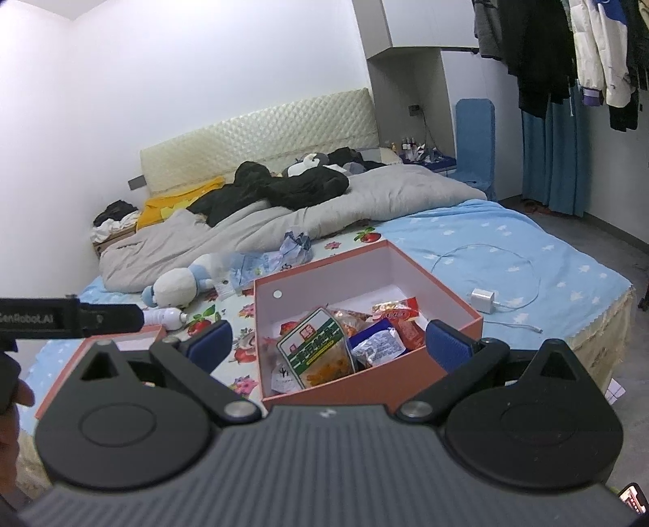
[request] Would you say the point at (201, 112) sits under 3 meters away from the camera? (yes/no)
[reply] Yes.
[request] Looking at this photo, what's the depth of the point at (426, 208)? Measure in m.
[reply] 1.024
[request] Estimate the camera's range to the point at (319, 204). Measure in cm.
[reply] 112.9
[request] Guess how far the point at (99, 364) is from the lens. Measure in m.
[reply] 0.064
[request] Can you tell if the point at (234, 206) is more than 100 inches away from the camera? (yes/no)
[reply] No.
